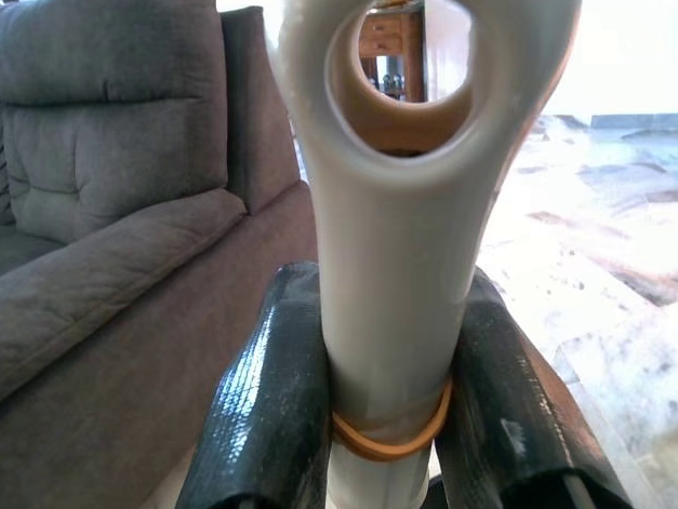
### How far do you reckon the spot at pixel (566, 288) is from the spot at pixel (212, 164), in cm?
102.5

### hey which is further back, the spot at pixel (601, 298) or the spot at pixel (252, 169)
spot at pixel (601, 298)

### Which is the far one, the spot at pixel (12, 184) or the spot at pixel (212, 164)?
spot at pixel (12, 184)

### How far does the camera sit from the spot at pixel (566, 288), in cm?
126.3

### How do the spot at pixel (124, 176) and the spot at pixel (581, 297) compare, which is closer to the camera?
spot at pixel (124, 176)

### What is the direct line distance between the spot at pixel (252, 169) and the spot at pixel (12, 184), in cm?
68.6

### Checking: how far is the spot at pixel (581, 297) from the spot at pixel (601, 298), in cm?
5.2

